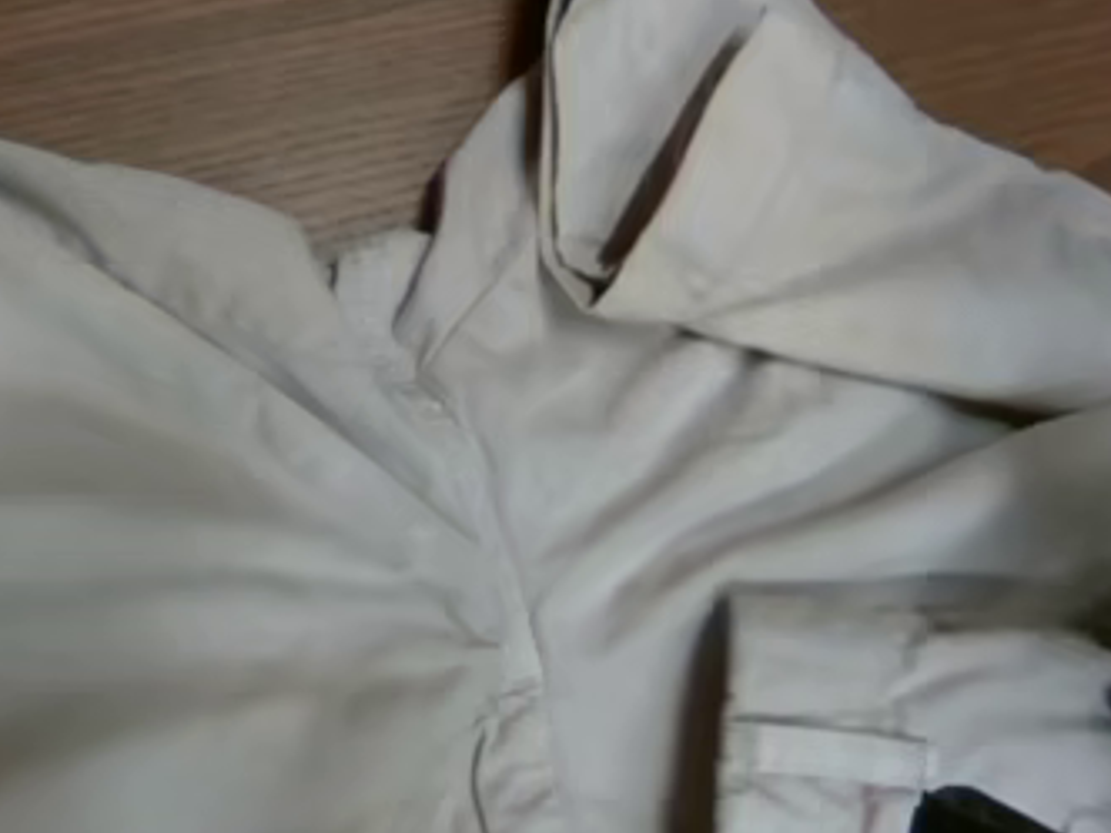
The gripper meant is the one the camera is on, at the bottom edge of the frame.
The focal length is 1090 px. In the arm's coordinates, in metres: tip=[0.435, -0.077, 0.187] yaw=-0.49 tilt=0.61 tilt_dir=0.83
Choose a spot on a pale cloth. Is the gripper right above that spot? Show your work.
Pale cloth: at (312, 607)
Where the gripper would land: (263, 667)
Gap right in the image: about 0.013 m
Gap up in the image: about 0.016 m
Image right, in the arm's axes = (cos(yaw), sin(yaw)) = (cos(-0.49), sin(-0.49)) = (0.882, -0.471)
Image up, in the arm's axes = (-sin(yaw), cos(yaw)) = (0.471, 0.882)
Move = gap right * image right + gap up * image up = 0.013 * (0.882, -0.471) + 0.016 * (0.471, 0.882) = (0.019, 0.008) m
Target = tip + move = (0.435, -0.077) + (0.019, 0.008) = (0.454, -0.069) m
Distance to move = sqrt(0.019^2 + 0.008^2) = 0.021 m
Lined up (within 0.02 m)? 0.021 >= 0.02, so no
